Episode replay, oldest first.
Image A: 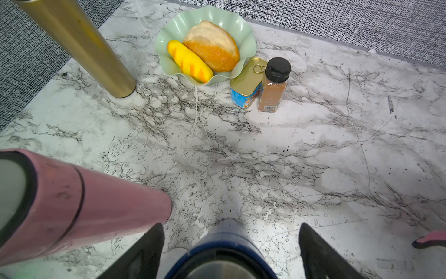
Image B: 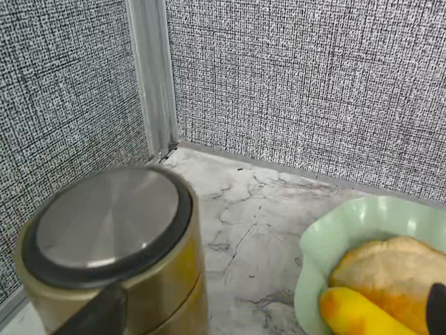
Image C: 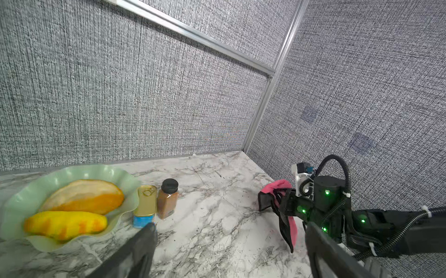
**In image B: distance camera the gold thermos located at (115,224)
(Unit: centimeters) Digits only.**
10.6

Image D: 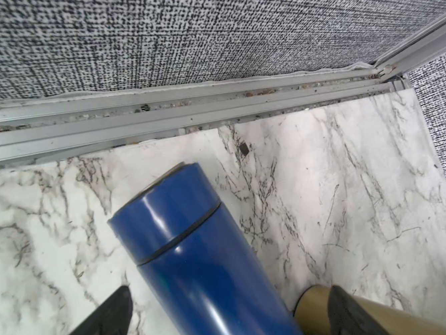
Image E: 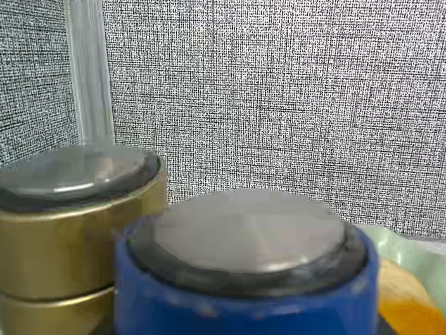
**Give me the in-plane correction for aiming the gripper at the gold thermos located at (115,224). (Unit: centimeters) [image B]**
5.4 to the left, 1.1 up

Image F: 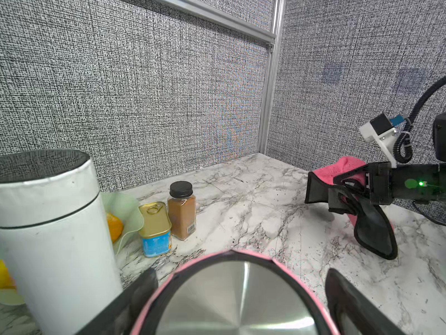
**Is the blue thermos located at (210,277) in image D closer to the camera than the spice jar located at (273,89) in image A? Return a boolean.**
true

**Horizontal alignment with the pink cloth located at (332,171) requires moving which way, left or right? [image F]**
right

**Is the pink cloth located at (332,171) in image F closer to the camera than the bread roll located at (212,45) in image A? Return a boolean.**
false

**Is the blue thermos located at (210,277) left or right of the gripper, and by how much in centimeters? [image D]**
0.8 to the left

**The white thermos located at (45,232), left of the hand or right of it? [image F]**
left

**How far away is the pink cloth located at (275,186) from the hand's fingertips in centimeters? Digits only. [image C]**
42.9

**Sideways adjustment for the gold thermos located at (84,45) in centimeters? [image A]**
24.0 to the left

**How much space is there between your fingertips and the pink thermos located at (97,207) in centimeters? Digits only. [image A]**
11.6

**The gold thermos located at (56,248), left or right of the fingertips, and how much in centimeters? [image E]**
5.4 to the left

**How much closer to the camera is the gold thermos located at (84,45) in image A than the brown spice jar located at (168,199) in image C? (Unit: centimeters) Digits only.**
15.5

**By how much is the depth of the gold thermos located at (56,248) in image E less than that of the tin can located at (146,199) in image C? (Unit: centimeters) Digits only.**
34.0

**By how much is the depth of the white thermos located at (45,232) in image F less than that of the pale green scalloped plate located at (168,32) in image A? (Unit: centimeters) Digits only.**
24.4

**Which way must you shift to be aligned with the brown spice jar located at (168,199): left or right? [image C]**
left

